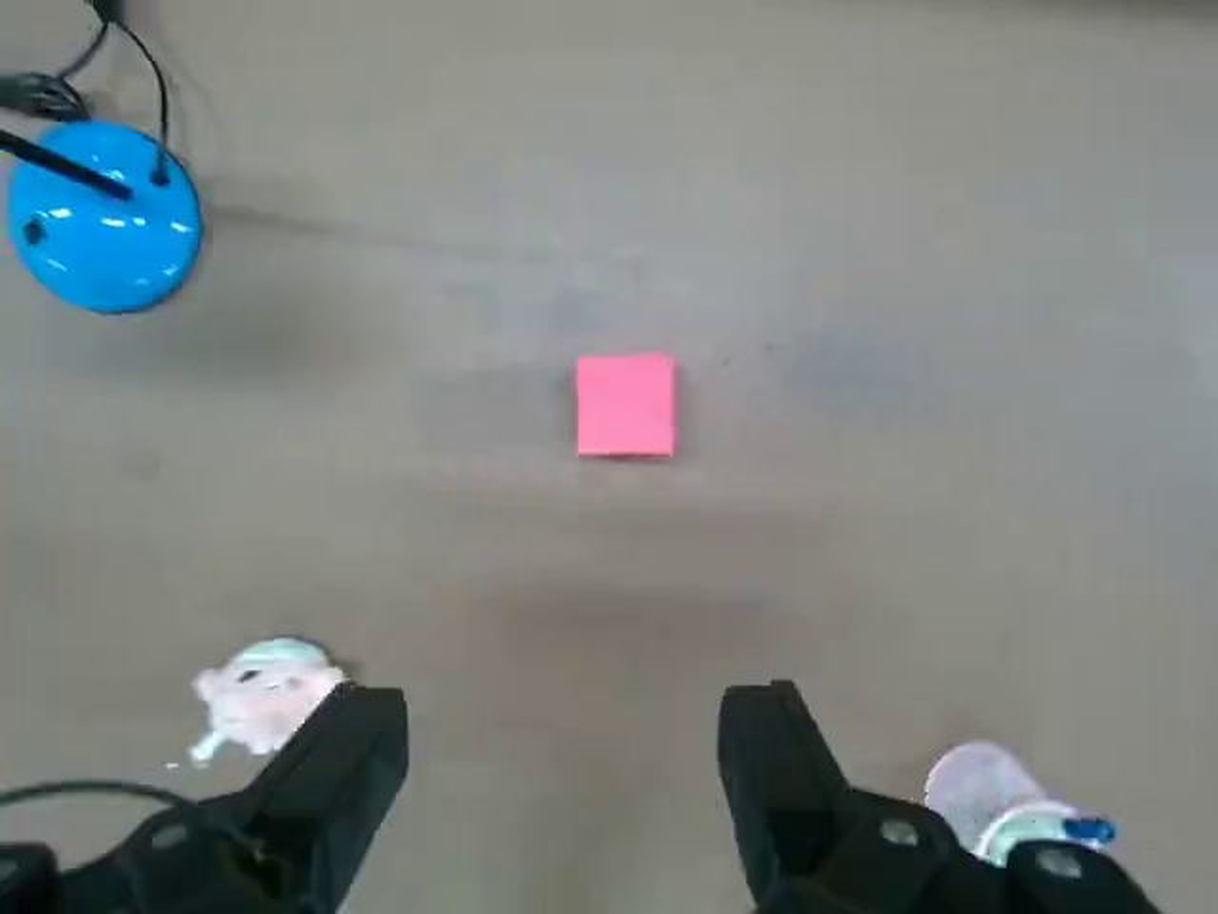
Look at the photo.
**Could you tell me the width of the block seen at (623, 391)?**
Just about 6.1 centimetres.

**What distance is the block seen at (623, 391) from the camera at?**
Approximately 46.5 centimetres.

